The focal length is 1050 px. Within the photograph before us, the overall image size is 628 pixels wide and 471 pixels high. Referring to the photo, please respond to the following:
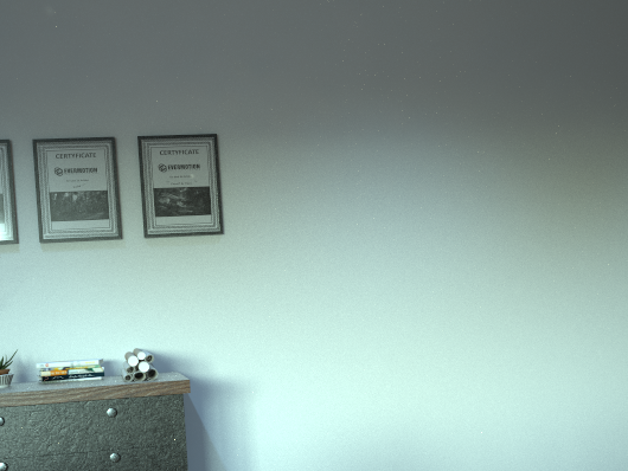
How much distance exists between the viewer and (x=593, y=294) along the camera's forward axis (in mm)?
5501

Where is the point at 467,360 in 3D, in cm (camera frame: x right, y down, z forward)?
(78, 64, 534)

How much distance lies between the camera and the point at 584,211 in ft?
18.1

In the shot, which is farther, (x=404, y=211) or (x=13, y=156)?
(x=404, y=211)

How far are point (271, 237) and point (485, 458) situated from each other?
1576 millimetres

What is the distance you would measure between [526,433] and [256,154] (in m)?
1.99

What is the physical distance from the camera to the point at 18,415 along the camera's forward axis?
4.17m

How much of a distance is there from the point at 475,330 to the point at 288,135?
137 centimetres

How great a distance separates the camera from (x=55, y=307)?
195 inches

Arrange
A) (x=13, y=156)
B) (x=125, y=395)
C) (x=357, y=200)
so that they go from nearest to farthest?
(x=125, y=395), (x=13, y=156), (x=357, y=200)

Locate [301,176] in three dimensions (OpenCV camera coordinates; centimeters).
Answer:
(-6, -29, 524)

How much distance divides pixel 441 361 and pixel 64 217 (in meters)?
1.99

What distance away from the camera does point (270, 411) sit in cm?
511

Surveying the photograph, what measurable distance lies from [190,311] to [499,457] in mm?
1756

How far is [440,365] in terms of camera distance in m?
5.30

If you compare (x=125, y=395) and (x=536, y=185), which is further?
(x=536, y=185)

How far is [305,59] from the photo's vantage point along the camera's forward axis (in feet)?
17.3

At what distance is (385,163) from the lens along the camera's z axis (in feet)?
17.5

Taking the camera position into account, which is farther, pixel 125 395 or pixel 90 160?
pixel 90 160

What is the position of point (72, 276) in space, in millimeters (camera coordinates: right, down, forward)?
(-1145, 194, 4975)

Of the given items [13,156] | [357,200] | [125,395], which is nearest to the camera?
[125,395]

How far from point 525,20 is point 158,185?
2.07m

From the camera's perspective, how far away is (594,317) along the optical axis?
5491 mm
